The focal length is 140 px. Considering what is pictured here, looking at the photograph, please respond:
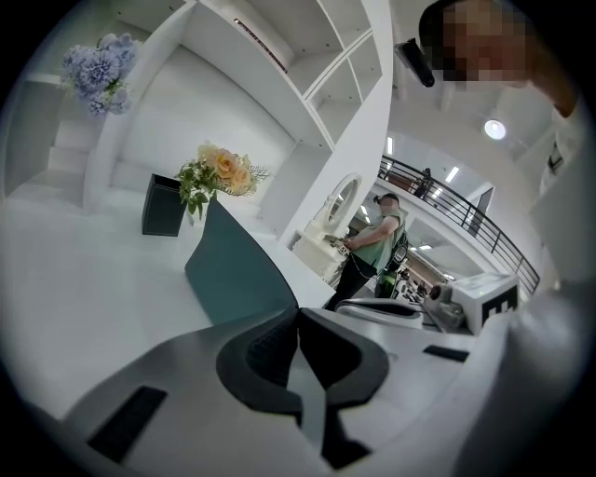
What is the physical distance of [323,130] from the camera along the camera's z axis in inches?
18.96

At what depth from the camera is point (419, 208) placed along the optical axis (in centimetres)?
316.8

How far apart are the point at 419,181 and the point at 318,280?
16.101 feet

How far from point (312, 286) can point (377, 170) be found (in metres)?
2.303

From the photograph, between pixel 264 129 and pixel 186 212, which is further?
pixel 264 129

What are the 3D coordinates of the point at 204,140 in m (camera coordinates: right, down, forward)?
(-0.352, -0.377, 0.413)

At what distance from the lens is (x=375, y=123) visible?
113.1cm

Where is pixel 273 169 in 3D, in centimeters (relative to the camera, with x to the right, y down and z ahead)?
(-13.1, -38.9, 72.8)

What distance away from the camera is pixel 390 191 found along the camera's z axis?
357.7 cm

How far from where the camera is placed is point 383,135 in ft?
4.662

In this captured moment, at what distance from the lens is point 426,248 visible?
408.1 centimetres

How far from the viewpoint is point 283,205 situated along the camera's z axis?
2.381ft

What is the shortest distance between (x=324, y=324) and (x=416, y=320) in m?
0.103

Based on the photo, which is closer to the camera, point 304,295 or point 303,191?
point 304,295

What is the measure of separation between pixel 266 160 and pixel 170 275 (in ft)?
2.197

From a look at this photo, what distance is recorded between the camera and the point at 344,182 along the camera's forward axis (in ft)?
4.393
